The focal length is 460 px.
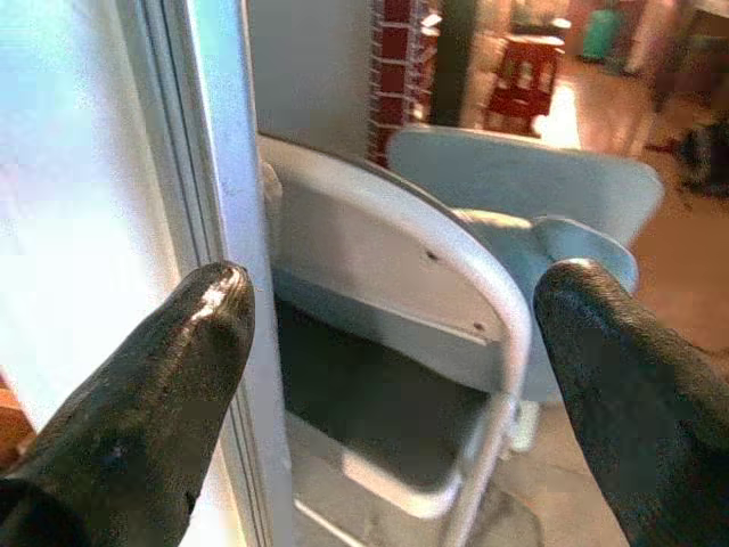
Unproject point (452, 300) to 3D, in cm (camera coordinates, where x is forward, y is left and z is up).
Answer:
(35.0, -7.0, -2.3)

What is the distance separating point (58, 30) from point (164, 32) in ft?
0.127

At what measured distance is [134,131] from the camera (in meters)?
0.184

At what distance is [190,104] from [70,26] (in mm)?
48

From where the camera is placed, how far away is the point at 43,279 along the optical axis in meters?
0.206

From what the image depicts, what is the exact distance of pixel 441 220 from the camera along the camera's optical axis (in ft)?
0.897

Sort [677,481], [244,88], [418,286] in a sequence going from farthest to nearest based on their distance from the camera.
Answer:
[418,286] > [244,88] > [677,481]

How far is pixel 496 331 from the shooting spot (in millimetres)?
348

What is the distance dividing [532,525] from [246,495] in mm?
710

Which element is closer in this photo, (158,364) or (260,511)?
(158,364)

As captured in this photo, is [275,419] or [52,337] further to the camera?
[275,419]

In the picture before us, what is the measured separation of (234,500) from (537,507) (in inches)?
28.74

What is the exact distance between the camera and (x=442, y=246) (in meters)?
0.276

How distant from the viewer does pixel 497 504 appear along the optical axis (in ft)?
2.816

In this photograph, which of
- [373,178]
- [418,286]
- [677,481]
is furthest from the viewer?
[418,286]

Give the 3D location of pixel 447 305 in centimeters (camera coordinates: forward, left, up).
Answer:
(36.3, -6.9, -2.8)

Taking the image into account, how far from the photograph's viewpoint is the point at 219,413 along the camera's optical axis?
3.12 inches

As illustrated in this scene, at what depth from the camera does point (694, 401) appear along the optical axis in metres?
0.058

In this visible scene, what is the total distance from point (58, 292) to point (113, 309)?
0.025m

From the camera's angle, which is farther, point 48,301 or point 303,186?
point 303,186

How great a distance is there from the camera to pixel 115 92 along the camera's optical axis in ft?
0.572

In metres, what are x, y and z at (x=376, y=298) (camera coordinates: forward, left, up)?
(0.423, -0.014, -0.025)

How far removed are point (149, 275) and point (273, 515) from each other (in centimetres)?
23.4
